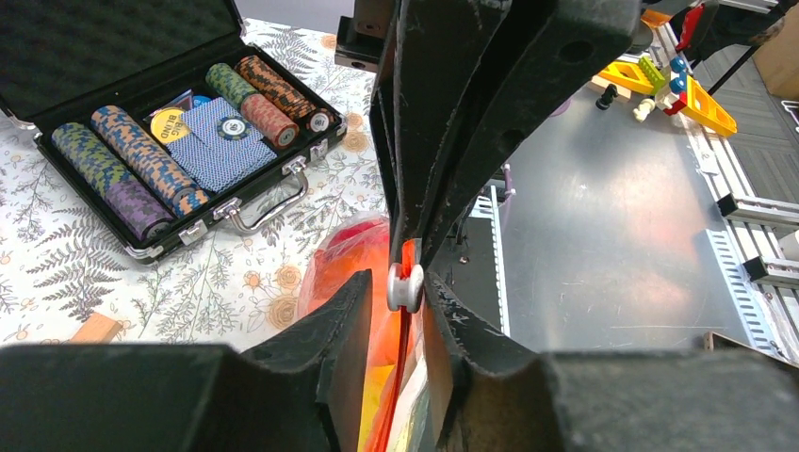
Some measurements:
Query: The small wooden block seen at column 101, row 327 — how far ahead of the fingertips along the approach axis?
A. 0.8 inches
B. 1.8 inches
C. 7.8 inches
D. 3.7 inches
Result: D.
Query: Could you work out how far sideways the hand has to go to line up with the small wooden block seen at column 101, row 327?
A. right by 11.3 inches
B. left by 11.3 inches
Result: B.
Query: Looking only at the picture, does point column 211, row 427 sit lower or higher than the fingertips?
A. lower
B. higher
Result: A.
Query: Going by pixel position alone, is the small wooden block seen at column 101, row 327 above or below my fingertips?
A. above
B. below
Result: B.
